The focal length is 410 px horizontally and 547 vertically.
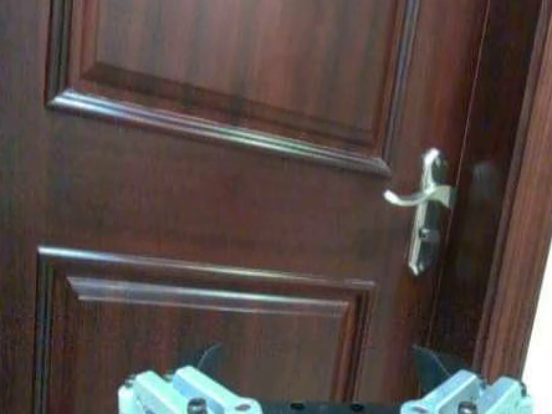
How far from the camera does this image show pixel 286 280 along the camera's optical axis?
23.28 inches

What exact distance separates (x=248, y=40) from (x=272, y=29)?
0.035 metres

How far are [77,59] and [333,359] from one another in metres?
0.466

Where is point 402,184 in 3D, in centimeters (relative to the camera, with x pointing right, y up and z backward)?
(19.5, 2.6, -61.8)

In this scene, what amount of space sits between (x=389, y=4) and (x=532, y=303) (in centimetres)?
37.9

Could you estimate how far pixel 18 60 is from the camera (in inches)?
18.70

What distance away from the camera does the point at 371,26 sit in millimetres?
572

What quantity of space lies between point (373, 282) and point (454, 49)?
29.4cm

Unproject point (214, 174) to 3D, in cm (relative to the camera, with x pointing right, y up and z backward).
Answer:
(-8.0, 3.2, -54.6)

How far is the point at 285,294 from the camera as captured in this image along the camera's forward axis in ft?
1.947

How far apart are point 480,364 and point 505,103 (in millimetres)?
282

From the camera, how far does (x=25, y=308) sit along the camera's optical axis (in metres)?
0.514

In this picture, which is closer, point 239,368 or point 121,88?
point 121,88

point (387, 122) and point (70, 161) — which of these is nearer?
point (70, 161)

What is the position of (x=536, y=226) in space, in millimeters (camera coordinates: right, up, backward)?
(362, -21, -543)

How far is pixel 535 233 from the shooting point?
54.4 cm

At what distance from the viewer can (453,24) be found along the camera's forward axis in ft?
1.969

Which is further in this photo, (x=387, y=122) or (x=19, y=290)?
(x=387, y=122)

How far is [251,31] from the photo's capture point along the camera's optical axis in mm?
534

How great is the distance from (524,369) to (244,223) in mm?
460

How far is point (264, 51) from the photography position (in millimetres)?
541
